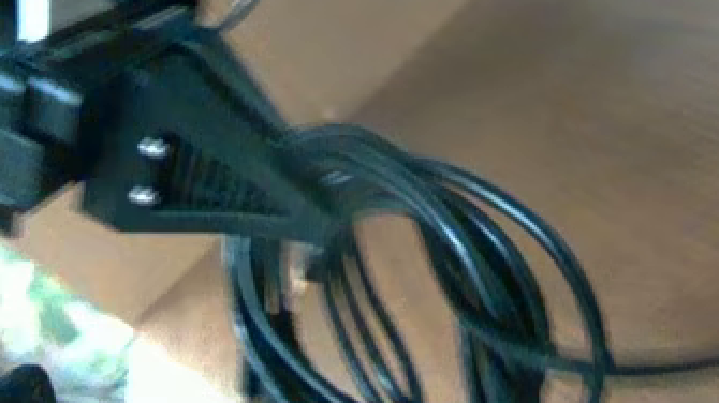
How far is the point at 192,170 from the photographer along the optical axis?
238 mm

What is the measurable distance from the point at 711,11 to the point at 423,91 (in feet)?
1.198

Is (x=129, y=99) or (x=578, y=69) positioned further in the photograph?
(x=578, y=69)

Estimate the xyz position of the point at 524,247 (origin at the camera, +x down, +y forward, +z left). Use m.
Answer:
(0.032, 0.491, -0.118)

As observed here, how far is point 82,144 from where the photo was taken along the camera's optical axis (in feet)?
0.737

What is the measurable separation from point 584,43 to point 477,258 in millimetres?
499

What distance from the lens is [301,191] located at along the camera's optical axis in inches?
9.15

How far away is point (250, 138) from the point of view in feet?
0.764

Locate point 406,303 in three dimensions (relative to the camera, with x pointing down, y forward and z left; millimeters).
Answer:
(79, 551, -38)

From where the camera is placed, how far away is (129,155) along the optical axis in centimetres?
23.3

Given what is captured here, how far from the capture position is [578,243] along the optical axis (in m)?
0.455

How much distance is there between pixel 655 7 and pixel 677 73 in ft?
0.366

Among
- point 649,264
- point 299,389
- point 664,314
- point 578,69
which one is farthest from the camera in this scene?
point 578,69

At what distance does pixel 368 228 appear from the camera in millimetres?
687

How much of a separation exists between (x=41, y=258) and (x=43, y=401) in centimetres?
92.0

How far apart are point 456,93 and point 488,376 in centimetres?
60.1

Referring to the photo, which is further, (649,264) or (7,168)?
(649,264)

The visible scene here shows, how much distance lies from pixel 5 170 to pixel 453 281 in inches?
5.57

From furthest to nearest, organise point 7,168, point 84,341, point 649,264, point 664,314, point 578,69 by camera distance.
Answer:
point 84,341
point 578,69
point 649,264
point 664,314
point 7,168

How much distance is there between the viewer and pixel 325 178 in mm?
237

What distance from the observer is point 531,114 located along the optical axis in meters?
0.611

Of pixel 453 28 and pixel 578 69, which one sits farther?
pixel 453 28

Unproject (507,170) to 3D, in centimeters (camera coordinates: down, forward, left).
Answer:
(-2.6, 57.5, -12.4)
